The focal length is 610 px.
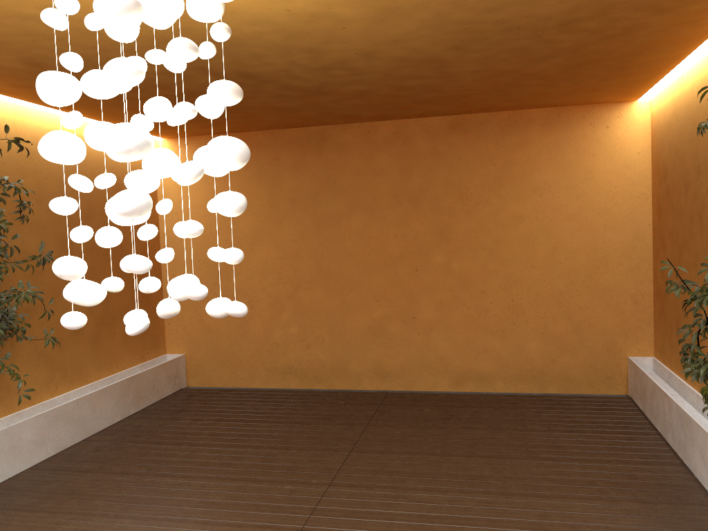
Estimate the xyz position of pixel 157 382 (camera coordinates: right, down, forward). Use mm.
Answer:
(-2181, 1304, 6823)

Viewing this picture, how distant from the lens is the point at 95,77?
225cm

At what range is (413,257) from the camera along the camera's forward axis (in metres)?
6.75

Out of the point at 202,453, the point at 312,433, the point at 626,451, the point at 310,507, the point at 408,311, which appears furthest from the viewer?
the point at 408,311

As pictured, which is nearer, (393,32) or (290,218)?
(393,32)

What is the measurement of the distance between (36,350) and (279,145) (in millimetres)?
3296

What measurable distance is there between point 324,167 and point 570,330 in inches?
126

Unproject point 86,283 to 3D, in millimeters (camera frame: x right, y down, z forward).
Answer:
(-941, 65, 2160)

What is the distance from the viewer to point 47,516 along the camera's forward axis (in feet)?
13.2

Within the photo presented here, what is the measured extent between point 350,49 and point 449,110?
97.5 inches

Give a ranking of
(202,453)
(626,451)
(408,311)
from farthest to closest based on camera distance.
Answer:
(408,311) → (202,453) → (626,451)

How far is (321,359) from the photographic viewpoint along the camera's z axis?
706cm

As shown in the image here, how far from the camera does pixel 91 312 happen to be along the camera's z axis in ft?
20.1

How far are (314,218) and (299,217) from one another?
17 centimetres

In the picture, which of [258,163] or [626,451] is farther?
[258,163]

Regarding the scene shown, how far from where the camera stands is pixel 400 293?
681cm

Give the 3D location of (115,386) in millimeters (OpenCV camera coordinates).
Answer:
(-2358, 1198, 6052)

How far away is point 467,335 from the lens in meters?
6.67

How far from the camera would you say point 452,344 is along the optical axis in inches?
264

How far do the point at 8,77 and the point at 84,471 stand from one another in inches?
118

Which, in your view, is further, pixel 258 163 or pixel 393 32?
pixel 258 163

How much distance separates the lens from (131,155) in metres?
1.85

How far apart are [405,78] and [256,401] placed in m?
3.73
